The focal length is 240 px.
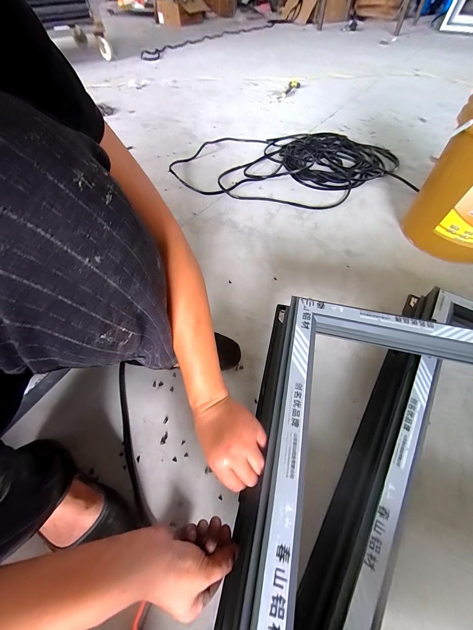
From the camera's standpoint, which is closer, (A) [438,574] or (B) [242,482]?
(B) [242,482]

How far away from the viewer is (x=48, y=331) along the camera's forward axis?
0.459 ft

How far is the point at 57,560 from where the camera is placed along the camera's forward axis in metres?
0.233

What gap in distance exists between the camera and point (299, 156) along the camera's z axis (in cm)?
103.8

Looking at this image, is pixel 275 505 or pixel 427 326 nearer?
pixel 275 505

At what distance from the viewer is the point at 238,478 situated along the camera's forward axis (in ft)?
0.988

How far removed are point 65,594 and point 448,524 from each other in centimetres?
51.7

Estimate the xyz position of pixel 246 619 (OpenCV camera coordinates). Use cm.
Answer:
(1.0, 29.5, 23.6)

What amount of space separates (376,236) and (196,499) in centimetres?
83.5

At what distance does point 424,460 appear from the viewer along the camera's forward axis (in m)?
0.421

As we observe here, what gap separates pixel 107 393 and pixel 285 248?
624mm

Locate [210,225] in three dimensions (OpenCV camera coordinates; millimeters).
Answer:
(-89, -304, 827)

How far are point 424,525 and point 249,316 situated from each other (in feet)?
1.568

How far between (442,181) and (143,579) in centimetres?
98.2

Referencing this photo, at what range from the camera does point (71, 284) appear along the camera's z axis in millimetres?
125

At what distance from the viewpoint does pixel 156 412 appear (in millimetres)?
487

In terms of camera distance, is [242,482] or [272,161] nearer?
[242,482]

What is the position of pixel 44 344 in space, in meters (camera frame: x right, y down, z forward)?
(-0.115, 0.018, 0.146)

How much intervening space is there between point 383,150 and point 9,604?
155.4cm

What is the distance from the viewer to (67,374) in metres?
0.528

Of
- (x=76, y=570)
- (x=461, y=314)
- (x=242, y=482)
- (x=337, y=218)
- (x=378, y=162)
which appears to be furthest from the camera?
(x=378, y=162)

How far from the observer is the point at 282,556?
0.824 ft

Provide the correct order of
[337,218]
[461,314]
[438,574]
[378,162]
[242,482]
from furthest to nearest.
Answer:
[378,162] > [337,218] > [461,314] > [438,574] > [242,482]
